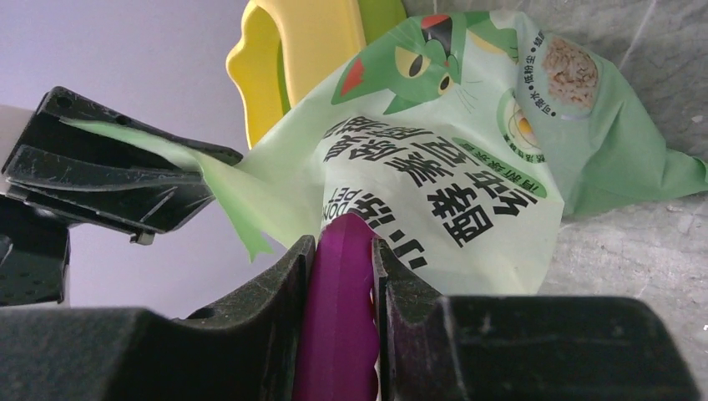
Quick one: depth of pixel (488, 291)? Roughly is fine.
14 cm.
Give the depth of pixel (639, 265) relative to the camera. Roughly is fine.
The depth is 23 cm.
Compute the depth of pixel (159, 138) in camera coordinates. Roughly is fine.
Roughly 23 cm from the viewpoint.
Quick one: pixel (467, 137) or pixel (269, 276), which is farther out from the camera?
Pixel (467, 137) lies farther out.
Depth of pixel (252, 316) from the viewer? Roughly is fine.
Approximately 7 cm.
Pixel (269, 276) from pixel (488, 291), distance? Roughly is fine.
It's about 8 cm.
